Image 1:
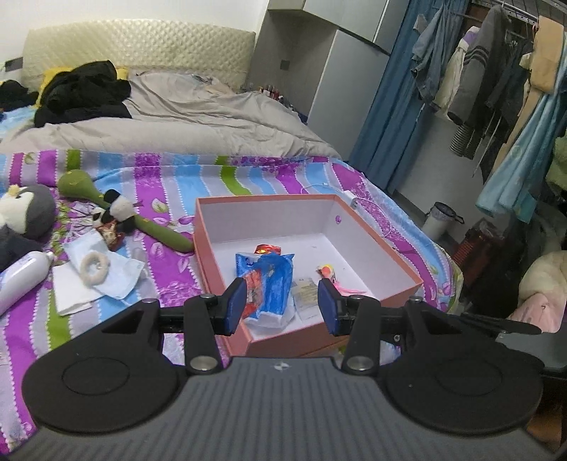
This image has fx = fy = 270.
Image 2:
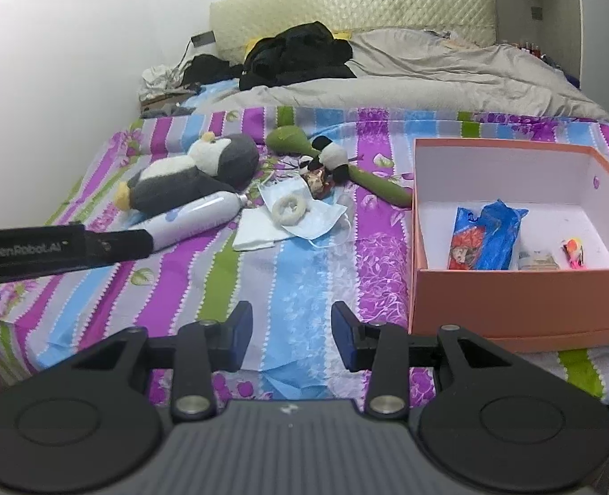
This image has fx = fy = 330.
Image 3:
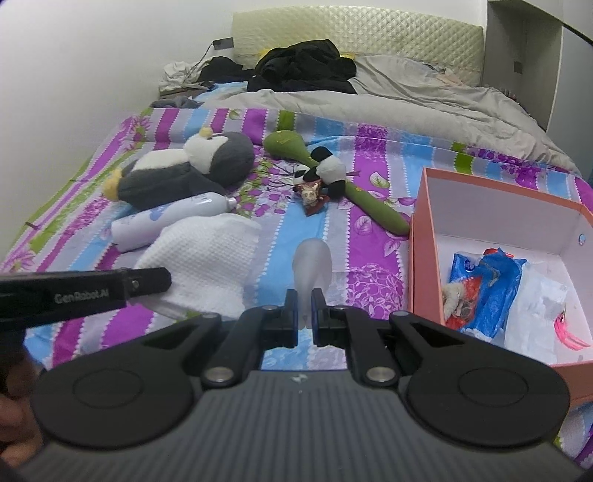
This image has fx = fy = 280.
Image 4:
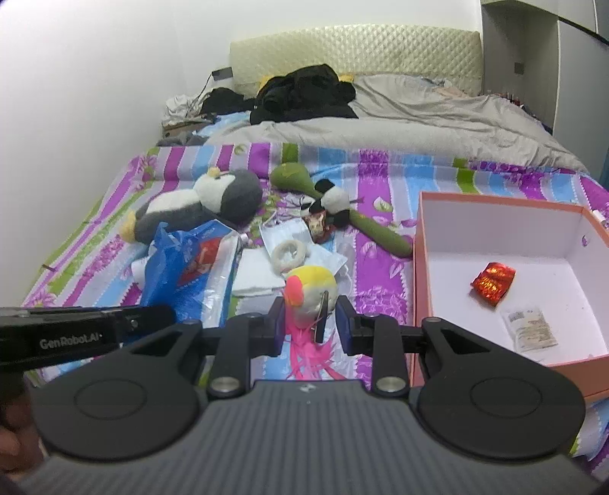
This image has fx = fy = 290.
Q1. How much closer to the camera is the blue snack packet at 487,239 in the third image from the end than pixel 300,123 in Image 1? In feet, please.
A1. 3.1

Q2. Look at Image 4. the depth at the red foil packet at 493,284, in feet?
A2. 1.2

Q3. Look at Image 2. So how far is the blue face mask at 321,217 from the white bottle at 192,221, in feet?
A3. 0.8

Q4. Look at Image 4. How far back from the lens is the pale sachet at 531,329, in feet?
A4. 0.9

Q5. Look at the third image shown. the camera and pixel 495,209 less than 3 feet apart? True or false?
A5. True

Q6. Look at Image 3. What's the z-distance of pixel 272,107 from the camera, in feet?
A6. 2.4

